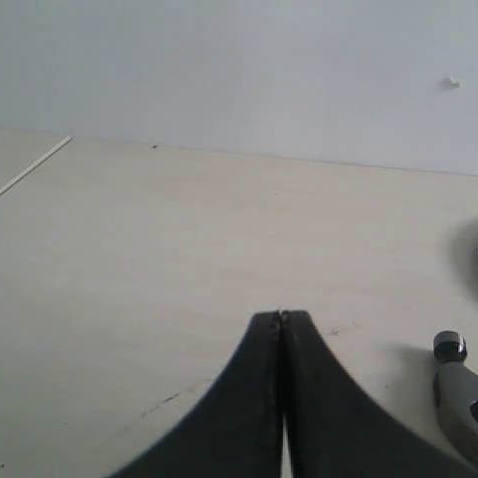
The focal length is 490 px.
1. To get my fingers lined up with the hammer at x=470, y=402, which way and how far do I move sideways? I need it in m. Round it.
Right 0.12 m.
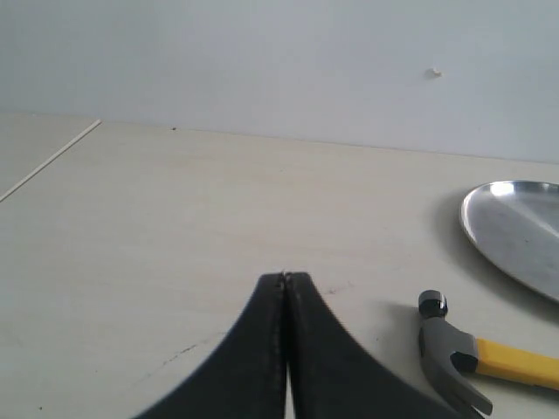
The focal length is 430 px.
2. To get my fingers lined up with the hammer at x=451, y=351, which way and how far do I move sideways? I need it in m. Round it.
Right 0.12 m.
